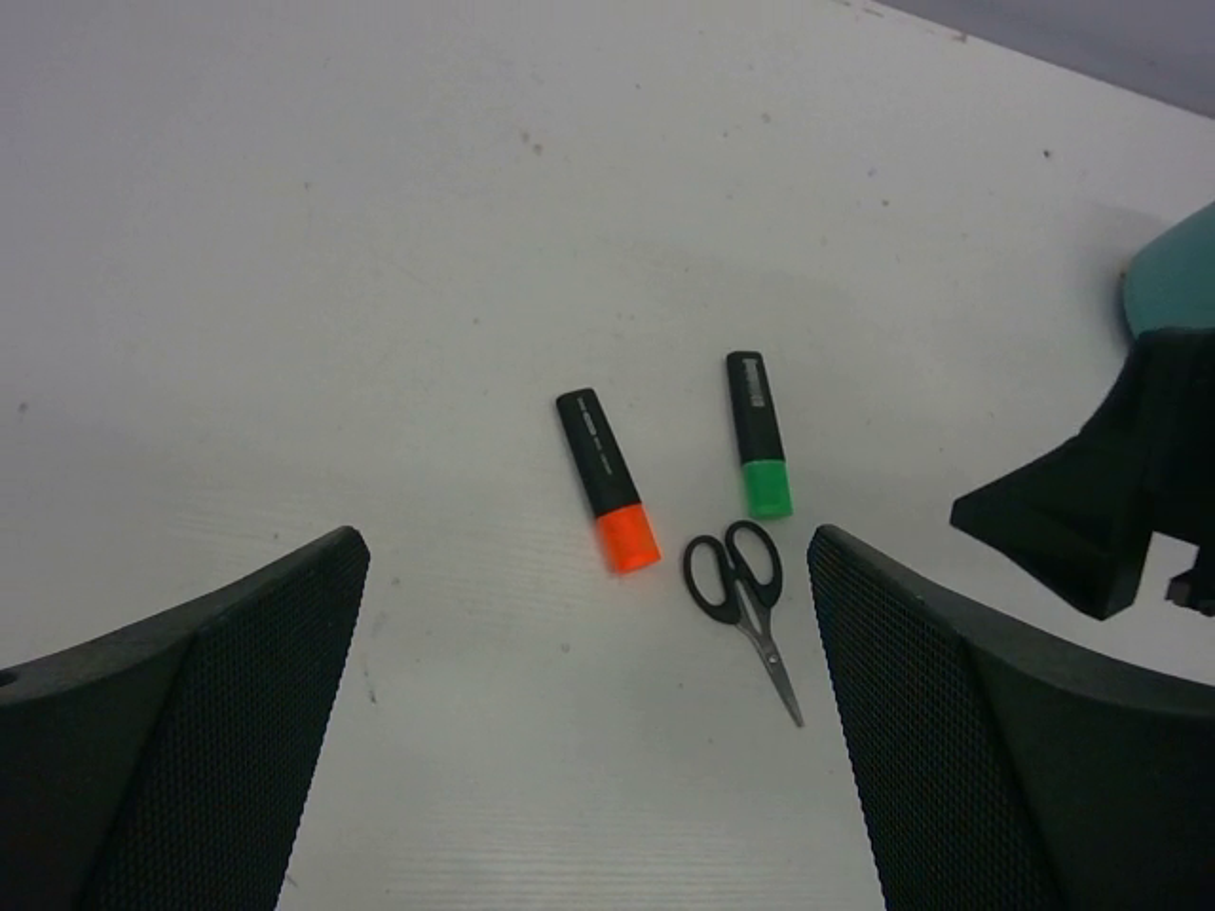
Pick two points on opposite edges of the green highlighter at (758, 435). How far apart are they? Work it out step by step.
Actual size ~ 10.3 cm
Edges: (744, 352), (772, 516)
Apparent size = sqrt((772 - 744)**2 + (516 - 352)**2) = 166 px
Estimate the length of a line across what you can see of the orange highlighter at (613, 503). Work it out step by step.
Actual size ~ 10.4 cm
Edges: (572, 391), (637, 567)
Apparent size = sqrt((637 - 572)**2 + (567 - 391)**2) = 188 px
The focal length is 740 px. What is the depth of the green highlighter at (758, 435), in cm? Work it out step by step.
Depth = focal length * actual size / apparent size = 740 * 10.3 / 166 = 45.9 cm
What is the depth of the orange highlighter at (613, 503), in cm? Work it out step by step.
Depth = focal length * actual size / apparent size = 740 * 10.4 / 188 = 40.9 cm
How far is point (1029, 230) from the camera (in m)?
0.581
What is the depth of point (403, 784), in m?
0.342
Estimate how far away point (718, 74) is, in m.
0.537
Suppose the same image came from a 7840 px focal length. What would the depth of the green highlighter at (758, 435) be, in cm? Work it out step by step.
Depth = focal length * actual size / apparent size = 7840 * 10.3 / 166 = 486.5 cm
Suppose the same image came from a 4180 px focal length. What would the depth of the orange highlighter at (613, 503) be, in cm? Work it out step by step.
Depth = focal length * actual size / apparent size = 4180 * 10.4 / 188 = 231.2 cm
